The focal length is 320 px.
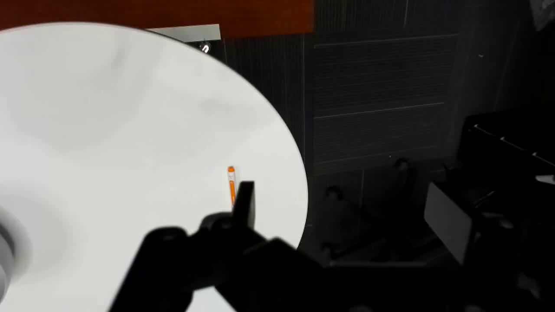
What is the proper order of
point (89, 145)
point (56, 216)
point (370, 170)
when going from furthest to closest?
1. point (370, 170)
2. point (56, 216)
3. point (89, 145)

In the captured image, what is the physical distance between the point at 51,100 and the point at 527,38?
5.594 ft

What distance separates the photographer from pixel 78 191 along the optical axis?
0.47 meters

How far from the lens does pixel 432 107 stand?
55.52 inches

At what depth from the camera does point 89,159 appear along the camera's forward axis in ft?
1.47

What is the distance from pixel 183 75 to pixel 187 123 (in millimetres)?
68

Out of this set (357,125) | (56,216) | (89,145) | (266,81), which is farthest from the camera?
(357,125)

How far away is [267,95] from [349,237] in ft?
2.93

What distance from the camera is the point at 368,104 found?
1.33 m

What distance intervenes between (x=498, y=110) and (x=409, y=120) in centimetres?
46.4

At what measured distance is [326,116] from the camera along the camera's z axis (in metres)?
1.31

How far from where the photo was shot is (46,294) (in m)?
0.53

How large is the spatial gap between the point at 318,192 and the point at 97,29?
122.2 centimetres

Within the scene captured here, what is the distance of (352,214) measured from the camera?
62.88 inches

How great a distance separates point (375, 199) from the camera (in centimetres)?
158.3

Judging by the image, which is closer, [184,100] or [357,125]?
[184,100]

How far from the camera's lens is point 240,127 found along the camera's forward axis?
0.48 meters

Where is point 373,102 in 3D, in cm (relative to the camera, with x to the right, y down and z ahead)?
(39.2, -22.9, 133.5)

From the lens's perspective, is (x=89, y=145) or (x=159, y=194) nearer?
(x=89, y=145)

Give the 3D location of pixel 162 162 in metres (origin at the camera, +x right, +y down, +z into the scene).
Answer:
(-0.175, 0.007, 0.474)

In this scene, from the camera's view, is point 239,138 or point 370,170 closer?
point 239,138

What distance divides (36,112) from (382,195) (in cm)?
145.3

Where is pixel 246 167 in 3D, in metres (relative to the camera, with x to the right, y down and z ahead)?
(-0.054, 0.015, 0.511)
